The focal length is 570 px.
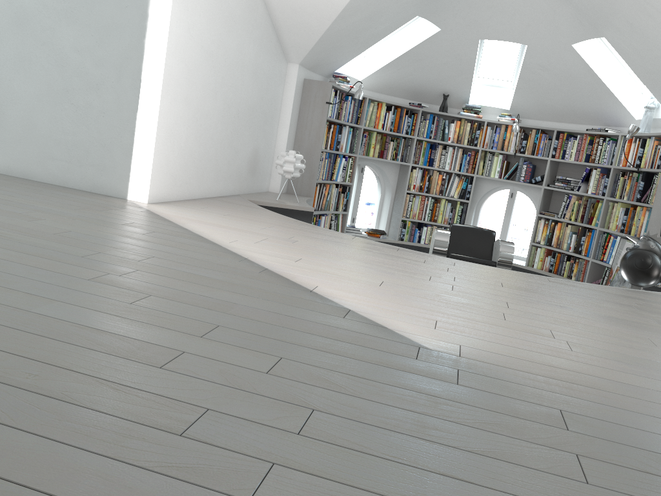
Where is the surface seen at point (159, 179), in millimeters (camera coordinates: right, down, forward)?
(-1268, -378, 4248)

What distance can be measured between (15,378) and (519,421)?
122 cm

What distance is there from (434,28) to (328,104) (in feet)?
5.36

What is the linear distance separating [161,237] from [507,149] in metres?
6.08

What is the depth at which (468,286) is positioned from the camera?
3.11m

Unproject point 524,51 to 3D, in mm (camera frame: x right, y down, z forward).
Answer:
(2465, -2272, 7272)

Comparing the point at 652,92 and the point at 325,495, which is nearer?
the point at 325,495

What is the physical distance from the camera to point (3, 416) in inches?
43.4

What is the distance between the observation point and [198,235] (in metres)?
3.27

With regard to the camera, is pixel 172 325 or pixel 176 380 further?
pixel 172 325

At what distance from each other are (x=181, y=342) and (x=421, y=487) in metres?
0.81

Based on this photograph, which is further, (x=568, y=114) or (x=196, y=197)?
(x=568, y=114)

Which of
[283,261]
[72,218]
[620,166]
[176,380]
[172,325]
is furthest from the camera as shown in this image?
[620,166]

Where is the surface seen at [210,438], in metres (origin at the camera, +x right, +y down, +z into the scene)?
(-0.24, 0.42, 1.15)

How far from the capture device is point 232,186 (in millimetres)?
5605

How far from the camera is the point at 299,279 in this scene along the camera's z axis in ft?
8.60

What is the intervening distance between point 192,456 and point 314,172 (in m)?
5.83

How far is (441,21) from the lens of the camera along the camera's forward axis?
22.1ft

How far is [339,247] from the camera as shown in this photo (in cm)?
366

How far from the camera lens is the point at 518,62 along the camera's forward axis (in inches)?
299

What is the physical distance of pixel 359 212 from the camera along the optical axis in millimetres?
28387

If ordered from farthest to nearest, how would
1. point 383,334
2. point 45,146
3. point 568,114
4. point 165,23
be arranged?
point 568,114
point 45,146
point 165,23
point 383,334

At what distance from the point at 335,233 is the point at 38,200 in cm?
198
